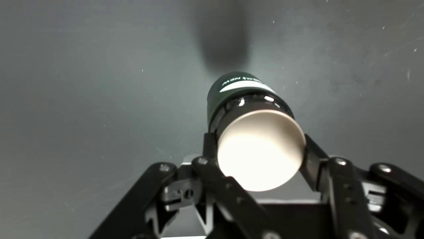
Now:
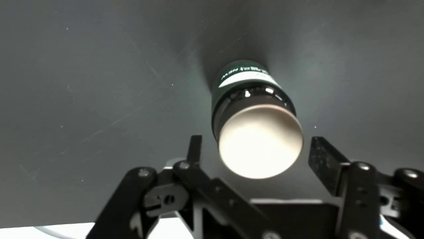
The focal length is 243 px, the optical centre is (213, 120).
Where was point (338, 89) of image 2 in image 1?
hidden
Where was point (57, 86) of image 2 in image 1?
[95, 156]
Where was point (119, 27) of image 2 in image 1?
[137, 125]
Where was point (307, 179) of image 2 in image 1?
hidden
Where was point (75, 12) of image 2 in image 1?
[110, 116]
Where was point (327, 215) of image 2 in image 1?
on the gripper
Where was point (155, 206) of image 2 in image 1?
on the gripper
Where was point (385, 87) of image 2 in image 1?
hidden
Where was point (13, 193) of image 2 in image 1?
[57, 219]
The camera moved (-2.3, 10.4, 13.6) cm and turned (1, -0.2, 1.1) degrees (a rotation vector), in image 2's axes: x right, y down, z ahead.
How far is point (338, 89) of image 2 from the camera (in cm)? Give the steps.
Same point in image 1: hidden, so can't triangulate
Depth: about 25.8 cm
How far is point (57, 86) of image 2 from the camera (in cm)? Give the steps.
Same point in image 1: (95, 156)
Lens distortion: small
Corrected for the turn = (95, 156) rotated by (-1, 0.2, -1.1) degrees = (96, 163)
Parallax in y = 163 - 86 = 77 px
Pixels from centre = 163 - 120 = 43 px
Depth = (focal length * move down - pixels from centre * move ahead) / parallax = (243 * 10.4 - 43 * 13.6) / 77 = (2527.2 - 584.8) / 77 = 1942.4 / 77 = 25.2 cm
